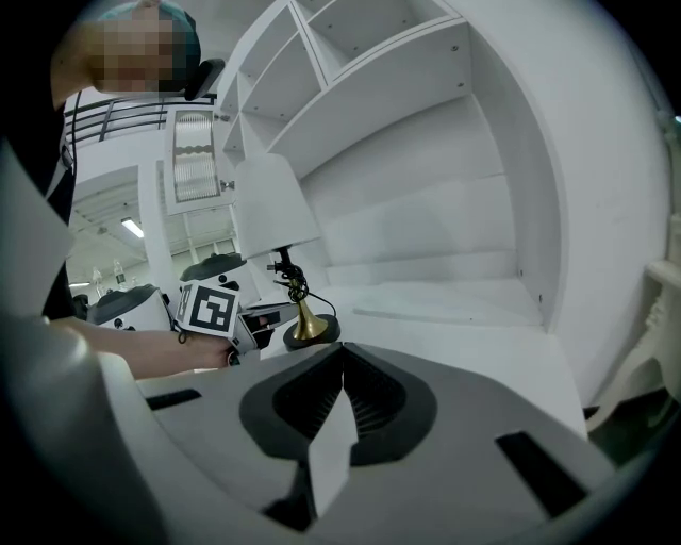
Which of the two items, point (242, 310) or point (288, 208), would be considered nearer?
point (242, 310)

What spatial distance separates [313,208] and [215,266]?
2.643 ft

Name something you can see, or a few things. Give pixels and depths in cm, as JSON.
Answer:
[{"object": "white table", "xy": [458, 309], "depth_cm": 29.6}]

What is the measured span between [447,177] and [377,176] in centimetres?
21.9

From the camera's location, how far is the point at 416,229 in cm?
46.4

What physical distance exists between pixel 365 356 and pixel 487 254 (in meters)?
0.46

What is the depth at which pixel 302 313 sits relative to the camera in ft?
1.11

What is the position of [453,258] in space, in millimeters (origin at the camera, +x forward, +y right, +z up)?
(408, 317, 29)

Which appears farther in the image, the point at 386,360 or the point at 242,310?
the point at 242,310

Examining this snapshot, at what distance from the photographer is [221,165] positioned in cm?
63.1

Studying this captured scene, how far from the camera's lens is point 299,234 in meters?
0.26

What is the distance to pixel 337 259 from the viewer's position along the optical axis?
0.72 metres

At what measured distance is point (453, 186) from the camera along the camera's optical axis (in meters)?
0.36

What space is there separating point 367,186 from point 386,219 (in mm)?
134

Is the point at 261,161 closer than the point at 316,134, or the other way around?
the point at 261,161

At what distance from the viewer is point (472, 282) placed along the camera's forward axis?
0.37 metres

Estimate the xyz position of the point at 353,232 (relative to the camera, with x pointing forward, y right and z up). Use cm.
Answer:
(61.8, 4.3, 14.0)

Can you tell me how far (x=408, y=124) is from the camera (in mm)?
361
